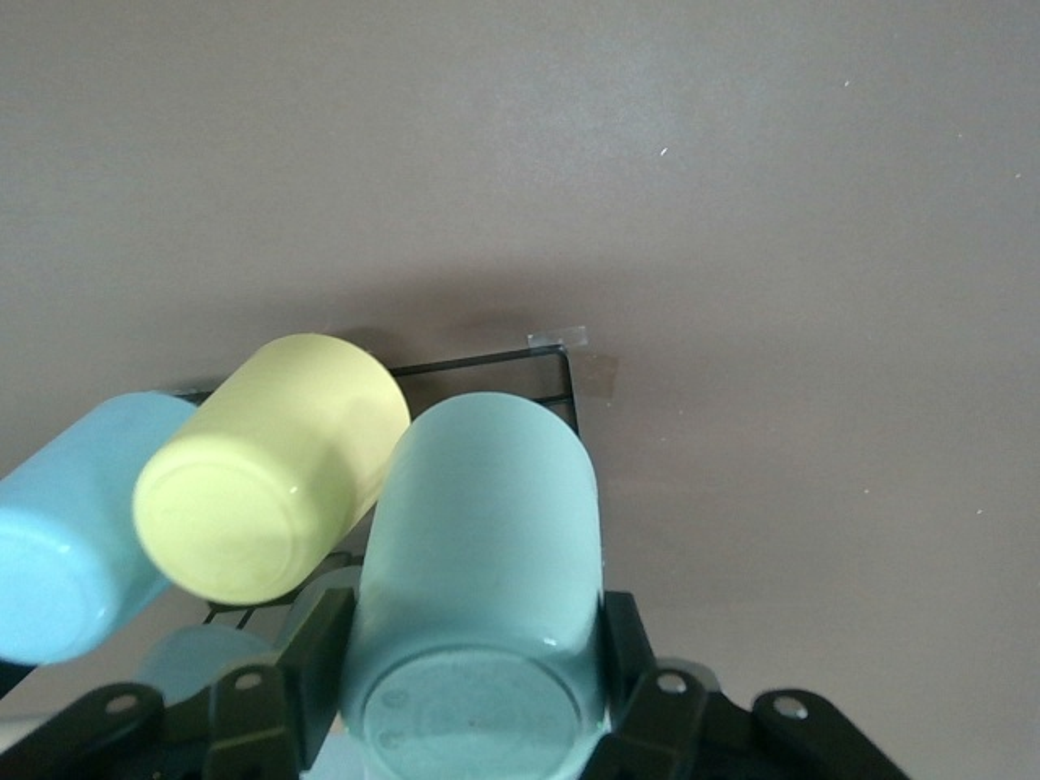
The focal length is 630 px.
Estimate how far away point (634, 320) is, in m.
0.326
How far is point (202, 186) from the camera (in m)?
0.306
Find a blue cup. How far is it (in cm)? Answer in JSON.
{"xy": [472, 670], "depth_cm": 12.7}
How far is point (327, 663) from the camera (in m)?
0.132
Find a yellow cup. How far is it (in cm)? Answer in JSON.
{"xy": [272, 470], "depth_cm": 17.9}
